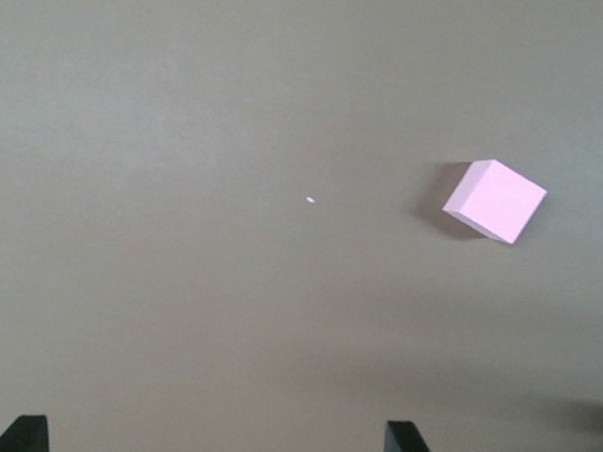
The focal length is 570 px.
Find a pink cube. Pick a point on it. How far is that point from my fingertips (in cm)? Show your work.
Where the fingertips would meet: at (217, 450), depth ~ 16.4 cm
Pink cube: at (494, 200), depth ~ 54.1 cm
Ahead = object depth - fingertip depth = 54.1 - 16.4 = 37.7 cm
Right of the fingertips ~ 24.1 cm
Down from the fingertips ~ -9.4 cm
Total distance = sqrt(ahead**2 + right**2 + down**2) = sqrt(37.7**2 + 24.1**2 + (-9.4)**2) = 45.7 cm
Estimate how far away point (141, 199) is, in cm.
63.0
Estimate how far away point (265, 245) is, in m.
0.62
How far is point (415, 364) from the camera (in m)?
0.62
